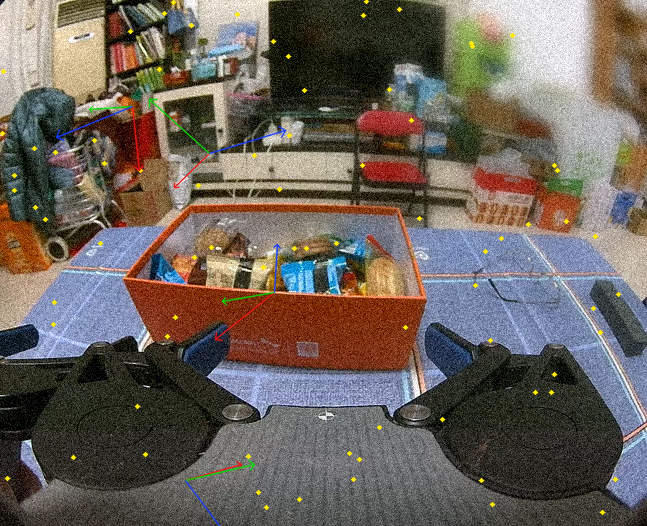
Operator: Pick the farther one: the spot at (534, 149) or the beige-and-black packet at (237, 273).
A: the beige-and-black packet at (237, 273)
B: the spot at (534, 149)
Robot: B: the spot at (534, 149)
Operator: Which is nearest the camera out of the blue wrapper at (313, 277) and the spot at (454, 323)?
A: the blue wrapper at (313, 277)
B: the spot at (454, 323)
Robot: A: the blue wrapper at (313, 277)
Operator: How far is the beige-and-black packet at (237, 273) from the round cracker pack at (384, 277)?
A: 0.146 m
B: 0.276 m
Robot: A: 0.146 m
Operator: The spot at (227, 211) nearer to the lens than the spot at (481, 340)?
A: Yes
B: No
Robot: B: No
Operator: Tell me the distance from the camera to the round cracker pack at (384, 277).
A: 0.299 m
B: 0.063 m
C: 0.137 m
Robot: A: 0.299 m
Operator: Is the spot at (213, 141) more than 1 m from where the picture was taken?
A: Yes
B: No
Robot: A: Yes
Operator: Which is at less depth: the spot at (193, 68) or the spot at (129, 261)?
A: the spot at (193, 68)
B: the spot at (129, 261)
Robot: B: the spot at (129, 261)
